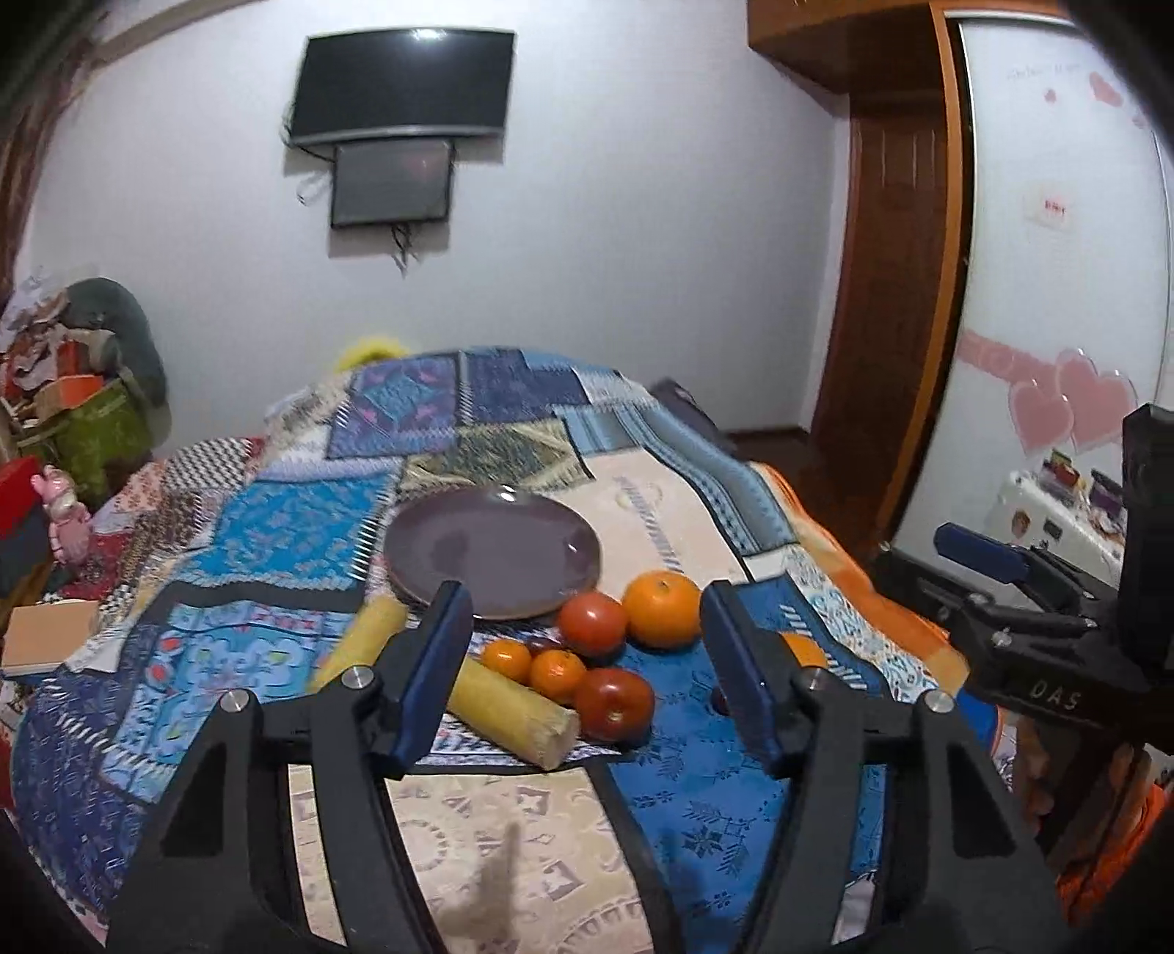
The 3D distance between the door at (896, 293) and the purple plate at (491, 550) comes to 2.13 m.
Seen from the camera, of the dark red fruit and the tomato the further one is the tomato.
From the tomato at (591, 623) to the dark red fruit at (615, 707) it is 0.07 m.
Side to side, the width of the tomato is about 0.05 m.
Between the door and the purple plate, the one lying at greater depth is the door.
